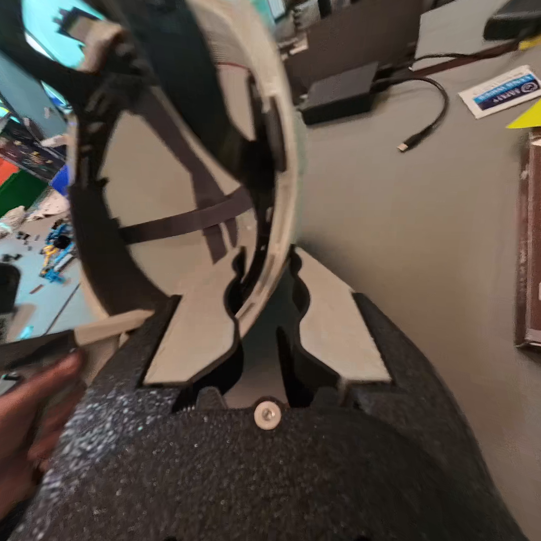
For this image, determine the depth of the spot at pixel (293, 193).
Estimated at 122 millimeters.
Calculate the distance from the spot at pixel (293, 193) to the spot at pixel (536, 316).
I'd say 162 millimeters.
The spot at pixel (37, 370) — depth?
Around 181 millimeters.
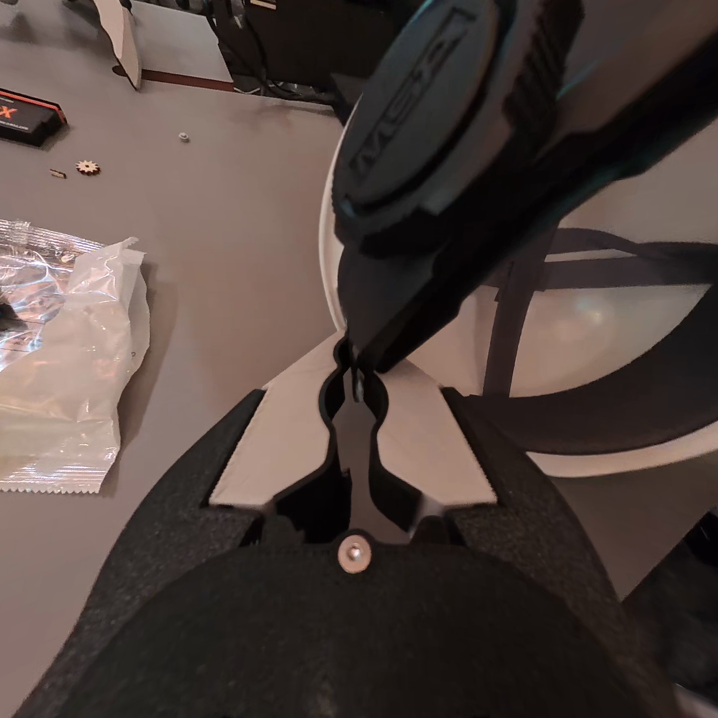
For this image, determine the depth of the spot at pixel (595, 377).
Estimated at 133 millimeters.
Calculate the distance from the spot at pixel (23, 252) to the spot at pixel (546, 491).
I'd say 299 millimeters.
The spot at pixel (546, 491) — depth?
Around 66 millimeters.
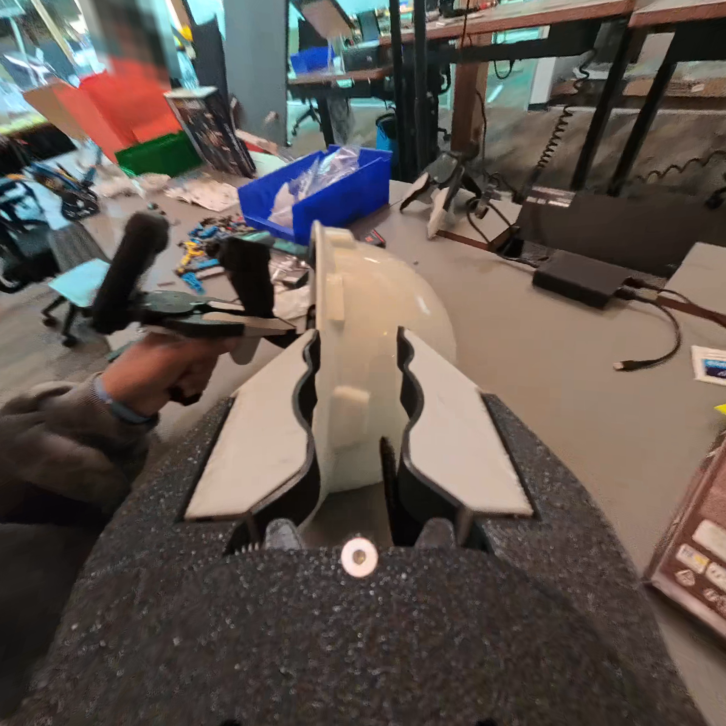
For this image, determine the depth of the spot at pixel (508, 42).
Estimated at 1371 millimeters.
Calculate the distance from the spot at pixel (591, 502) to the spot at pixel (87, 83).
I'd say 1805 millimeters.
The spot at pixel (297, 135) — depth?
Around 4031 millimeters.
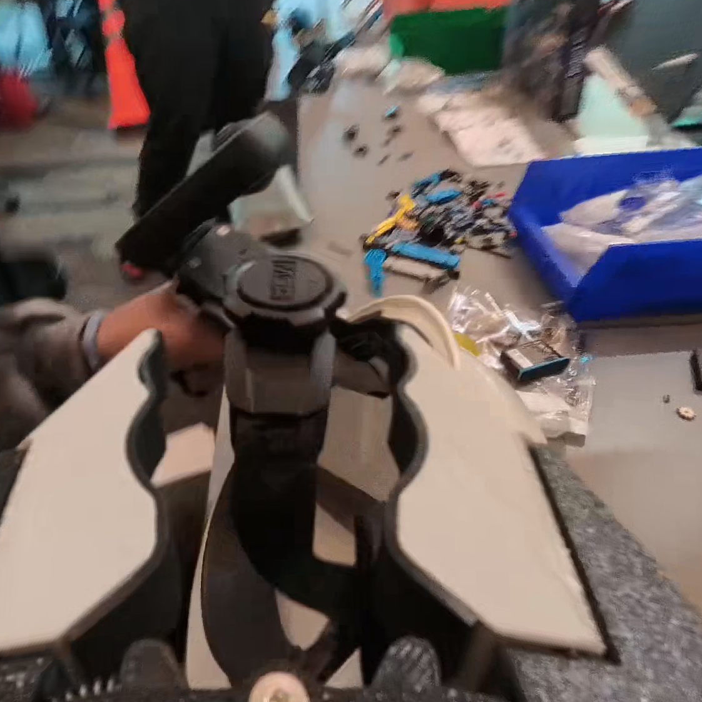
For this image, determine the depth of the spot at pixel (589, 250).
Estimated at 614 millimeters.
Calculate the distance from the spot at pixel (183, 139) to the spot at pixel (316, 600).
I'd say 1679 millimeters.
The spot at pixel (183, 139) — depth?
Around 1584 millimeters.
